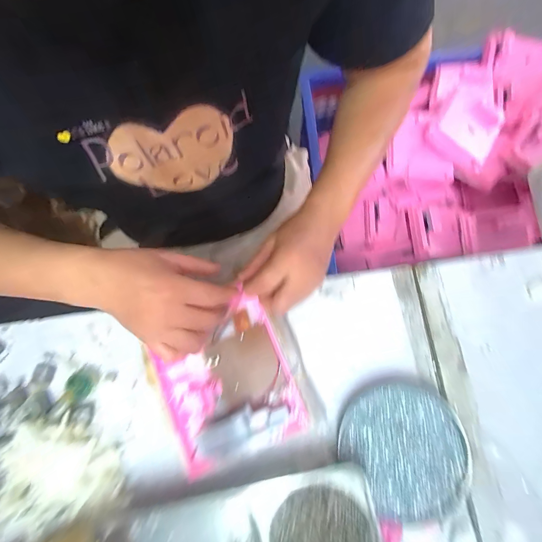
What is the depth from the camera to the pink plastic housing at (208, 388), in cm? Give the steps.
Edge pixels: (240, 291), (298, 433)
True span across the view ≈ 16.3 cm
Span in pixels = sqrt((298 - 240)^2 + (433 - 291)^2) = 153 px
Focal length ≈ 270 px
Distance = focal length * true span / span in pixels = 270 * 16.3 / 153 = 28.8 cm
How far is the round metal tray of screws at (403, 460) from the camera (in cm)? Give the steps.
Edge pixels: (403, 377), (403, 524)
True span across the view ≈ 16.1 cm
Span in pixels = 524 - 377 = 147 px
Distance = focal length * true span / span in pixels = 270 * 16.1 / 147 = 29.6 cm
